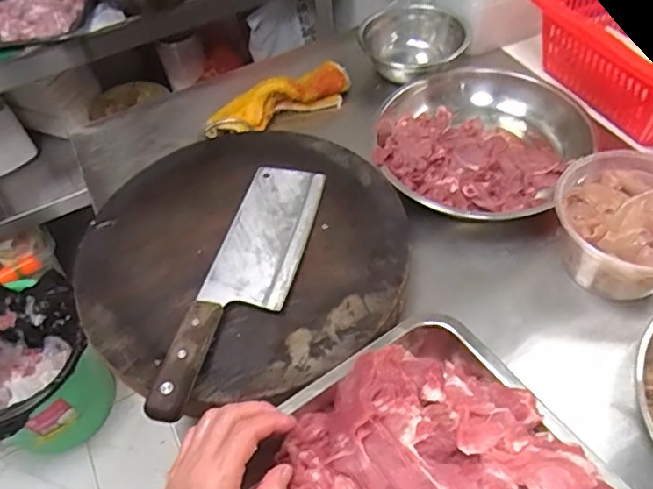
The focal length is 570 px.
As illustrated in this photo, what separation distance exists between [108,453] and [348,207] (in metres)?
1.084

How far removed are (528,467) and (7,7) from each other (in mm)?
977

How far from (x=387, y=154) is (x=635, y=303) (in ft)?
0.966

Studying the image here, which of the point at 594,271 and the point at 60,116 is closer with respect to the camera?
the point at 594,271

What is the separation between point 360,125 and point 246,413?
491 millimetres

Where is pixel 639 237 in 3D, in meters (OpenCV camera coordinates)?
(0.278, -0.006, 0.507)

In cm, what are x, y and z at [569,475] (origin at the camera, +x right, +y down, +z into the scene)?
(16.4, 15.7, 38.6)

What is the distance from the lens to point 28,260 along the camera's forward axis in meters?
1.309

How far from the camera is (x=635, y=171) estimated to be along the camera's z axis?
0.554m

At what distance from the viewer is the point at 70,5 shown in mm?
928

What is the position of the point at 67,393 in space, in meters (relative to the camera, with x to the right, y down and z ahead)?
(-0.572, 0.328, 1.259)

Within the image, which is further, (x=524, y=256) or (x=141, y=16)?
(x=141, y=16)

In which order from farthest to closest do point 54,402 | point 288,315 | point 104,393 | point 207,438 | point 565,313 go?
point 104,393
point 54,402
point 565,313
point 288,315
point 207,438

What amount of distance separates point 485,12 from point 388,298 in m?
0.442

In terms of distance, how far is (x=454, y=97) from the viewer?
0.699 metres

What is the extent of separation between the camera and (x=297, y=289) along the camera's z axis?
0.540 metres

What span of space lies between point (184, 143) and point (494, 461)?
504 mm

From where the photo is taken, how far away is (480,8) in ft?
2.425

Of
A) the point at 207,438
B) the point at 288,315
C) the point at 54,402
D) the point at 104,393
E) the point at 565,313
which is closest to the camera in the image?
the point at 207,438

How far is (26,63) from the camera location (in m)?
0.925

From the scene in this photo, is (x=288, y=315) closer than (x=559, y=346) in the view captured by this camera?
Yes

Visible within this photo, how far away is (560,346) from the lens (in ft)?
1.944

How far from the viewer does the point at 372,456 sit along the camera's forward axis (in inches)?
16.58
